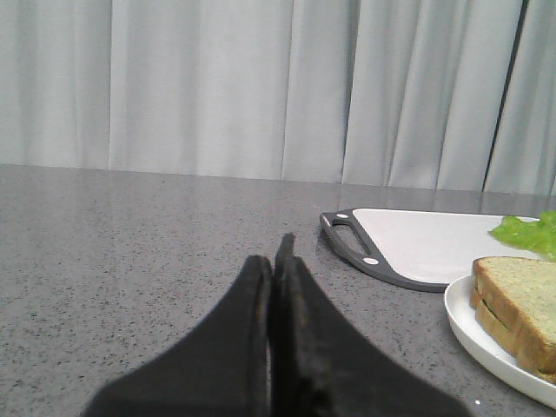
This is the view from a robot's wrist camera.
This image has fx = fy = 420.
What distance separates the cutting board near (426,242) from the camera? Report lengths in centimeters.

about 51.0 centimeters

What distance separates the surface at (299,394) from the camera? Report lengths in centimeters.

about 6.9 centimeters

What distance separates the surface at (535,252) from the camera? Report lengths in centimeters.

about 50.2 centimeters

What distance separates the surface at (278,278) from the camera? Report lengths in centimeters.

about 11.8 centimeters

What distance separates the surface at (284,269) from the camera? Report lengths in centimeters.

about 11.7 centimeters

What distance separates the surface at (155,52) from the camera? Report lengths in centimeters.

about 72.8 centimeters

